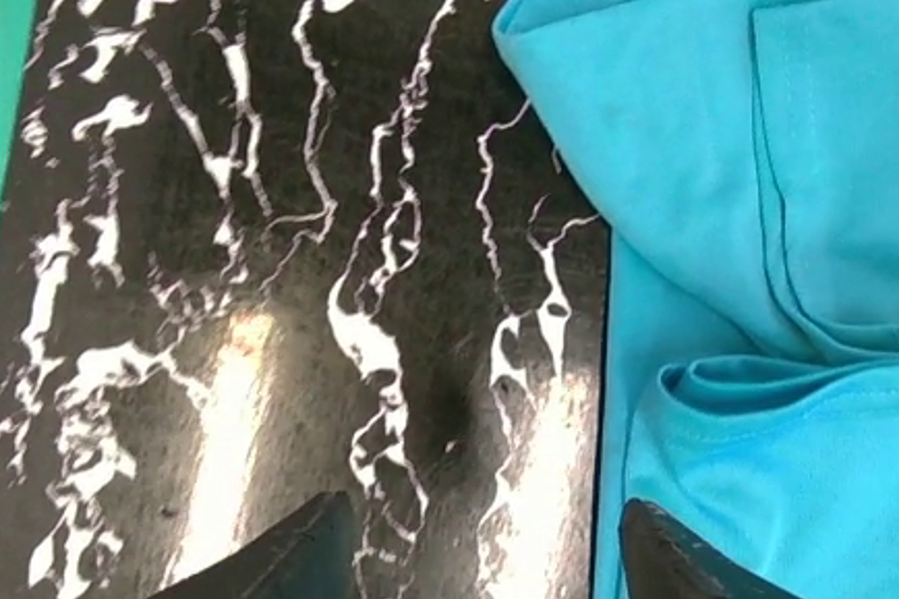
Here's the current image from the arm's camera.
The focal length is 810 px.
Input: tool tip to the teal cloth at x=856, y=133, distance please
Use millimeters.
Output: About 193mm
